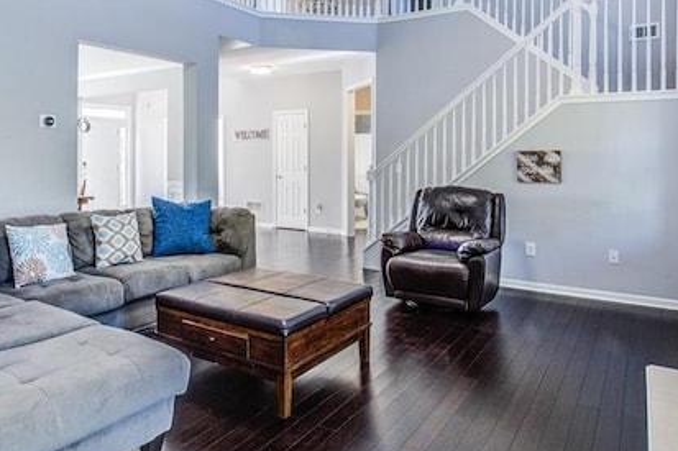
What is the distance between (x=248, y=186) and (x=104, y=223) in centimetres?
605

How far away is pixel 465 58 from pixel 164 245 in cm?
420

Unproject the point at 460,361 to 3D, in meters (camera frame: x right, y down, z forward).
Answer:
(0.75, 0.86, 3.57)

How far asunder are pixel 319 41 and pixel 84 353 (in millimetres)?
5599

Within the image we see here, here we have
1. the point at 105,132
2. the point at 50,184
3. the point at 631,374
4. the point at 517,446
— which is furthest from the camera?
the point at 105,132

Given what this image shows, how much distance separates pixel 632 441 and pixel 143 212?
3.70m

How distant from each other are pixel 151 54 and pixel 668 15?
5790 millimetres

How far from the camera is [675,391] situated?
3.14 meters

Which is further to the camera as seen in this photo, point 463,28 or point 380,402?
point 463,28

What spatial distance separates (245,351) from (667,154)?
4.12m

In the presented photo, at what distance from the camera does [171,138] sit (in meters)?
8.42

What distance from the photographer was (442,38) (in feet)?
21.5

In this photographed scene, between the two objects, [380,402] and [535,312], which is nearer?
[380,402]

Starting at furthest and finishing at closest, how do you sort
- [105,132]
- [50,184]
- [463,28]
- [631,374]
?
1. [105,132]
2. [463,28]
3. [50,184]
4. [631,374]

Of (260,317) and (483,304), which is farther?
(483,304)

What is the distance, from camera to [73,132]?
4338 mm

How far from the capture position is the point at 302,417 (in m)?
2.71

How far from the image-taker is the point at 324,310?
292 cm

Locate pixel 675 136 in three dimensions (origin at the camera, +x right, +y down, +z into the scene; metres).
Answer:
(2.83, -0.78, 4.87)

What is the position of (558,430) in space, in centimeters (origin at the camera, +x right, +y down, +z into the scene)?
(102, 96, 273)

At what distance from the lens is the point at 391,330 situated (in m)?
4.14

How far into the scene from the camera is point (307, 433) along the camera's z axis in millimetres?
2558

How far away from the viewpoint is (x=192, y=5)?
5.53m
